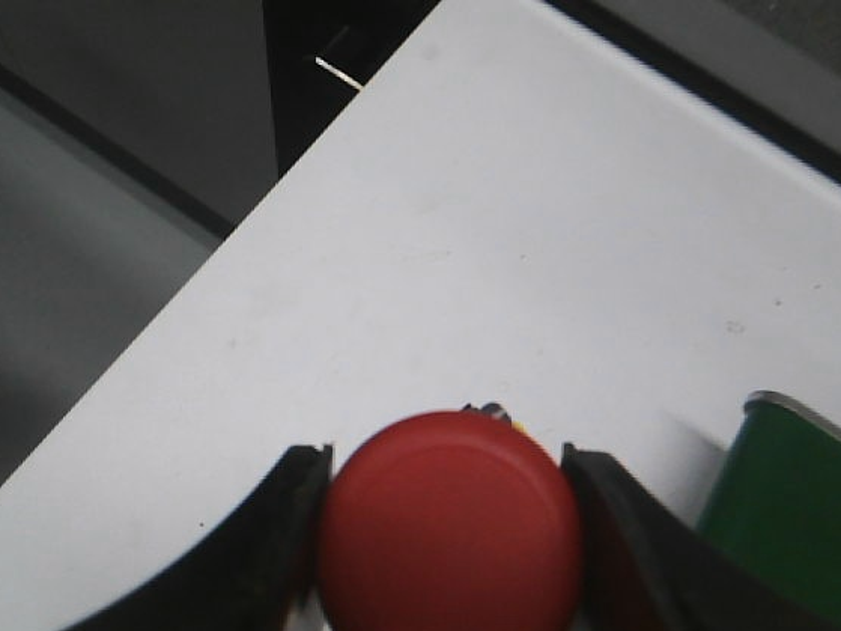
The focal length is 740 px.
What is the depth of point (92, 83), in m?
0.97
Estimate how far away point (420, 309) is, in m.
0.35
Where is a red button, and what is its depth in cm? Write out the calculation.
Position in the image: (449, 553)
Endpoints: (318, 555), (579, 555)
Apparent size = 579 - 318 = 261 px
Real size ≈ 3.7 cm
Distance from the camera = focal length · real size / apparent size = 740 · 3.7 / 261 = 10.5 cm
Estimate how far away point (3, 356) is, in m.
1.04
